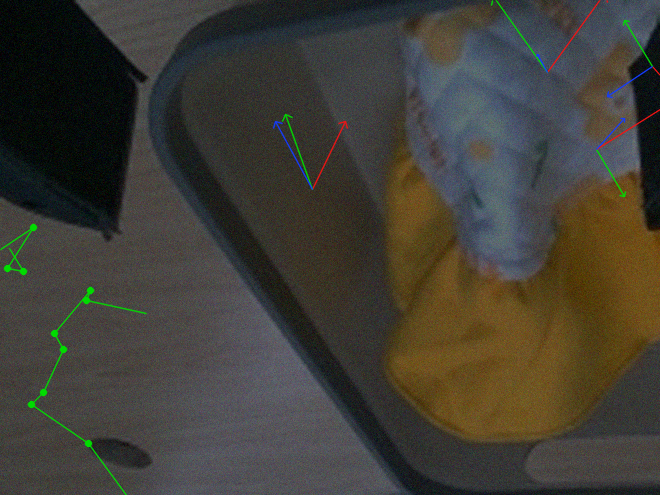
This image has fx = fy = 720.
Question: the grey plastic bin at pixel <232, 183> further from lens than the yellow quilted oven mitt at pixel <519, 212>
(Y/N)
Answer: Y.

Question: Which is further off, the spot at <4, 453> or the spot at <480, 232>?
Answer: The spot at <4, 453>.

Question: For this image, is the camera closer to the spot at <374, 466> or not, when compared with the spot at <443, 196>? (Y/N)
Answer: N.

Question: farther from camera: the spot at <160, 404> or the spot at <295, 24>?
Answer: The spot at <160, 404>.

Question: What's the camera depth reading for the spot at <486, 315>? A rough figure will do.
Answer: 218 mm.

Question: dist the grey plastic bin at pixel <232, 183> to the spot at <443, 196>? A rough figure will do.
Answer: 67 mm.

